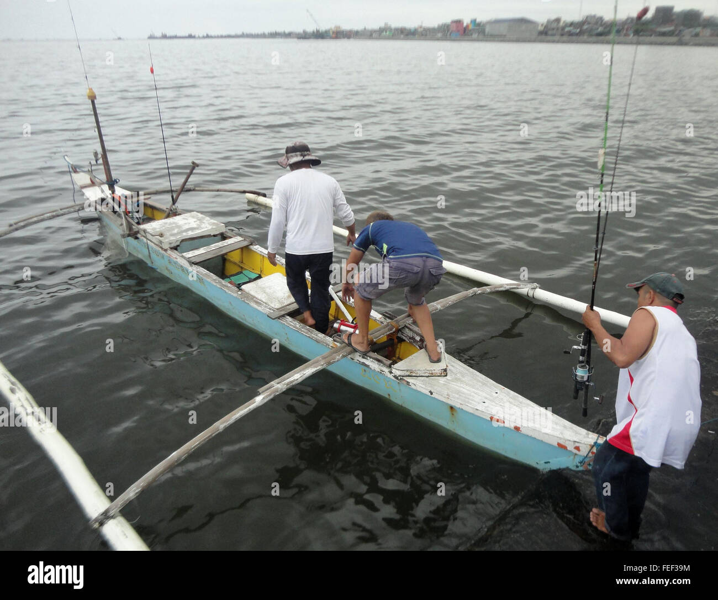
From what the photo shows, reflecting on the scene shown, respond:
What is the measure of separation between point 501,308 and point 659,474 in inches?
163

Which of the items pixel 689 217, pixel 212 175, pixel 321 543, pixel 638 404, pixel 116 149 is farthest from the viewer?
pixel 116 149

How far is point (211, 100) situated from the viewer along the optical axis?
29.3 meters

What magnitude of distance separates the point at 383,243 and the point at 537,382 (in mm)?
3464

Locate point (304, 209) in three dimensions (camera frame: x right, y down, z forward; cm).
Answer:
(-67, -112, 570)

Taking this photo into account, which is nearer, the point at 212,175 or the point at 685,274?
the point at 685,274

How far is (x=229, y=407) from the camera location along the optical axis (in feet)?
21.3

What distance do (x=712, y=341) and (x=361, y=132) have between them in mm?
17274

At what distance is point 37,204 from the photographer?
13.5 m

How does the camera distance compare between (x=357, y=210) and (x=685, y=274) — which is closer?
(x=685, y=274)

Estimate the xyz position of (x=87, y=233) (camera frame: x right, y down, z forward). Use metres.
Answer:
(-6.94, -1.70, 11.77)

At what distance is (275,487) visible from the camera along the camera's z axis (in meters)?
5.31

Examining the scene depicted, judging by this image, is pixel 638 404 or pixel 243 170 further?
pixel 243 170

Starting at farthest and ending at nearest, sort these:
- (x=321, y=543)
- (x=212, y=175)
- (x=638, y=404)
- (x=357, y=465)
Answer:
1. (x=212, y=175)
2. (x=357, y=465)
3. (x=321, y=543)
4. (x=638, y=404)

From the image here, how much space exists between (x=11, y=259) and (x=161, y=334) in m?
5.24

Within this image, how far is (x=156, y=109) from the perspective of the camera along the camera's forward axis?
26641 millimetres

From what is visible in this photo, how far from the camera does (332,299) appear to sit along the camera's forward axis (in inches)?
273

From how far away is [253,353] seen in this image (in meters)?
7.52

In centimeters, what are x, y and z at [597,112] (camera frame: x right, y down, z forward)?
(1290, -1015, 2492)

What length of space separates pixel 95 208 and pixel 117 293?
8.17 feet

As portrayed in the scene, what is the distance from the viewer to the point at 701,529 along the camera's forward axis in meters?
4.34

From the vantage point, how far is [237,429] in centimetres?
614

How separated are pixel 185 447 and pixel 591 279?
8.41 metres
